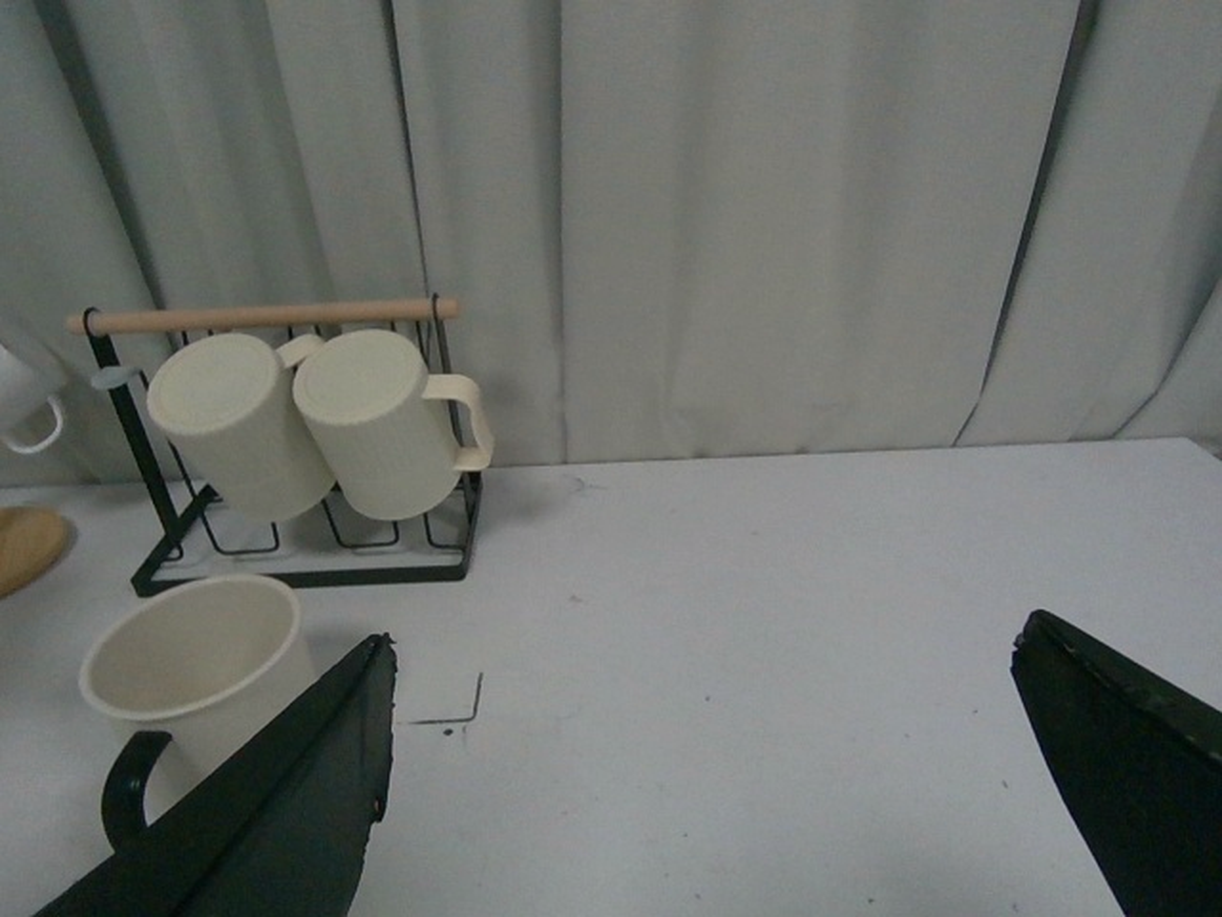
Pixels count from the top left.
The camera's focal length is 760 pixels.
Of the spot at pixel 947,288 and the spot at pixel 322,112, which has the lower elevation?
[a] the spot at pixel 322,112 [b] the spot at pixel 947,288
[b] the spot at pixel 947,288
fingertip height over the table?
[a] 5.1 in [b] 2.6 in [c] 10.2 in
[c] 10.2 in
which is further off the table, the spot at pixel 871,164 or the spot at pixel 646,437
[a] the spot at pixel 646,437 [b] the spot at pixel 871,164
[b] the spot at pixel 871,164
